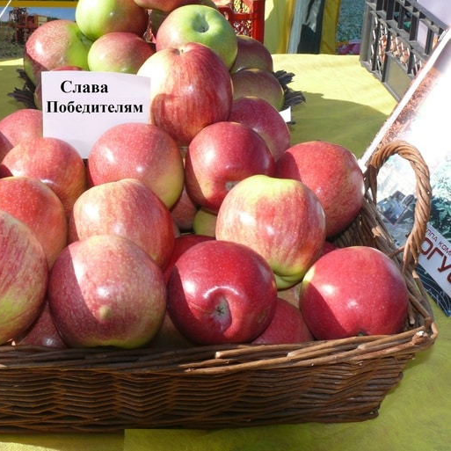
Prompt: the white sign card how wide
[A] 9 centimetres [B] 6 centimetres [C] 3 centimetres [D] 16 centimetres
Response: [A] 9 centimetres

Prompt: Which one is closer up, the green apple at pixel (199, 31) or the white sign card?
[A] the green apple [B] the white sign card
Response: [B] the white sign card

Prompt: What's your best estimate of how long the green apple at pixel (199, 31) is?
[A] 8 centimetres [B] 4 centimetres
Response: [A] 8 centimetres

